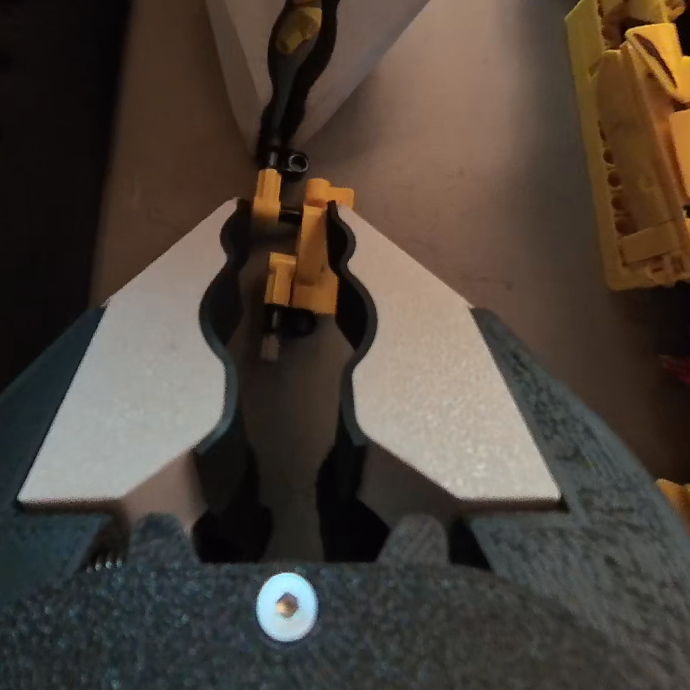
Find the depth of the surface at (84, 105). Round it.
13 cm.
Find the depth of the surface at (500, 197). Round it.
17 cm.
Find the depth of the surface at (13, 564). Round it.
6 cm.
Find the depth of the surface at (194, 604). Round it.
5 cm.
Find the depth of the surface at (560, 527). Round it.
7 cm.
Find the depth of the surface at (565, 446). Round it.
8 cm.
